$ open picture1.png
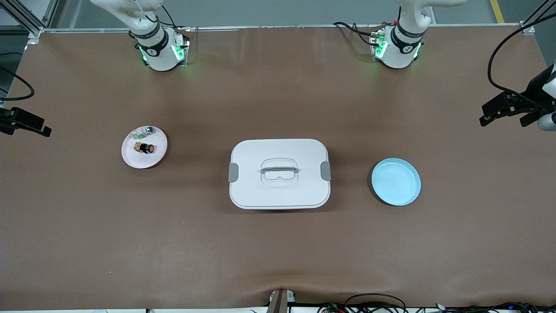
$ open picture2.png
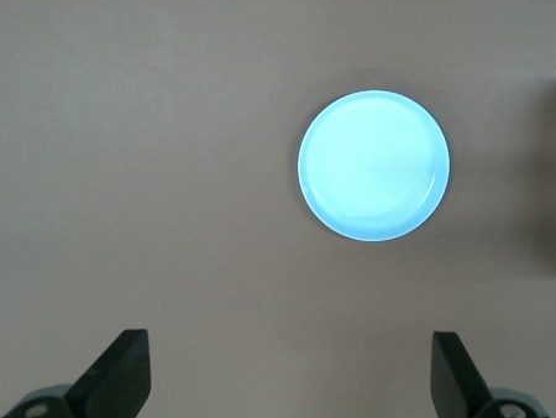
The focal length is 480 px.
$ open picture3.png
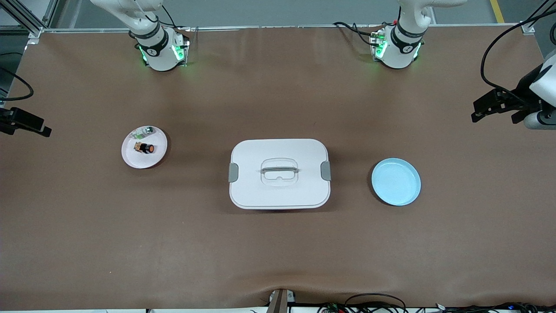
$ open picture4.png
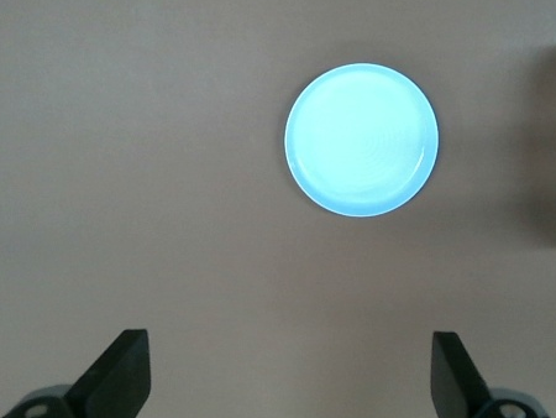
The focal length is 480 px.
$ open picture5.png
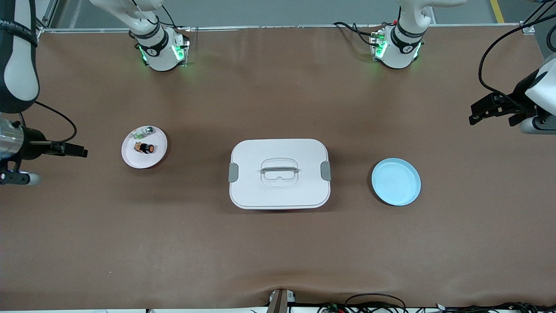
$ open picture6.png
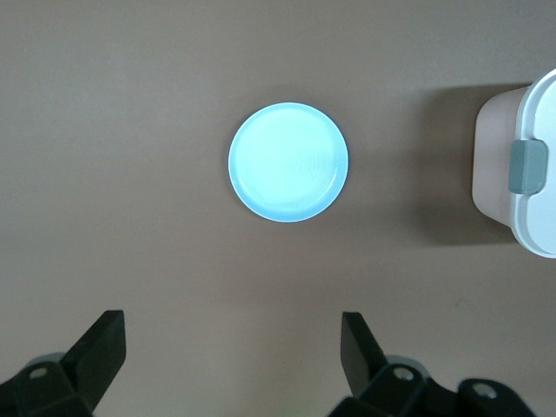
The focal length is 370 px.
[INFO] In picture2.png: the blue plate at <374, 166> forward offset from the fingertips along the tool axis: 0.442 m
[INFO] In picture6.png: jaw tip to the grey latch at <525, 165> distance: 0.433 m
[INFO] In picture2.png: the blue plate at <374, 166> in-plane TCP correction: 0.076 m to the right and 0.037 m up
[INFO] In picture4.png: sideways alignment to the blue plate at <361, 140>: 0.060 m to the right
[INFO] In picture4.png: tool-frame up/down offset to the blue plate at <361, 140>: 0.070 m up
